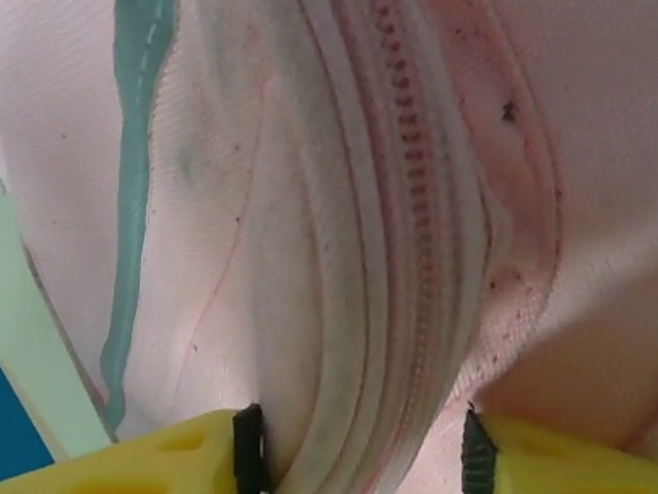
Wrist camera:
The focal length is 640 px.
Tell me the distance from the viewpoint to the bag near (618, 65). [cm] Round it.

Roughly 6 cm

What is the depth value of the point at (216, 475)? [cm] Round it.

Roughly 8 cm

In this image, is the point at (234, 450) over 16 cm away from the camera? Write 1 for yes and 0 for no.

0

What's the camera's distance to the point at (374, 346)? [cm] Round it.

Roughly 8 cm

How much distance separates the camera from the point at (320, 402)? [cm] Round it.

Roughly 8 cm

